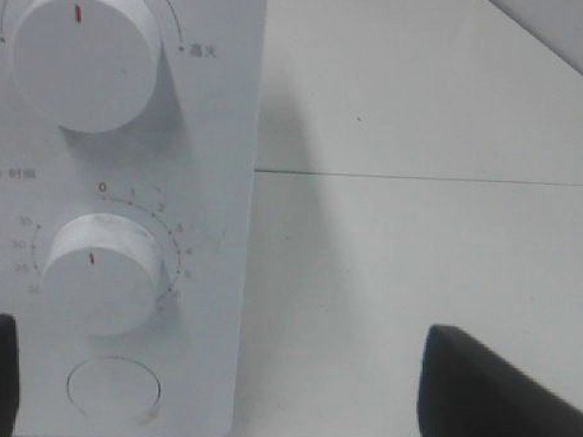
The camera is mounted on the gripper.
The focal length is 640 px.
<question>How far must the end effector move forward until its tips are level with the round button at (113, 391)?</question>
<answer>It's 9.6 centimetres.</answer>
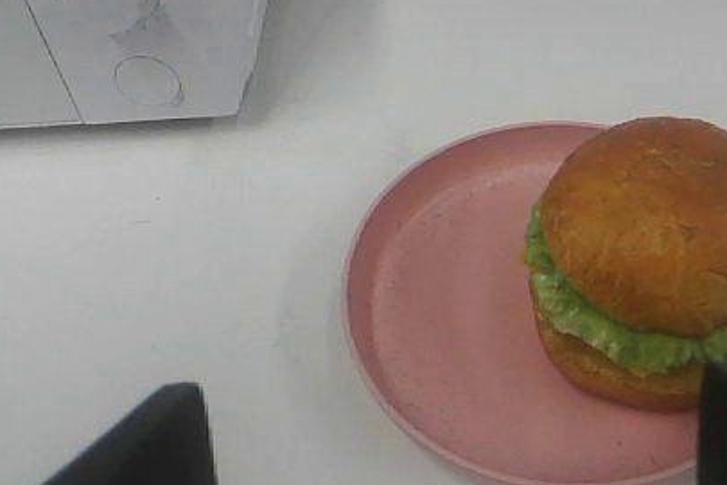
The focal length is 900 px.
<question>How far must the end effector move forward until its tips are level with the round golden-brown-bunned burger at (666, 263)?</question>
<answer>It's 20.4 centimetres.</answer>
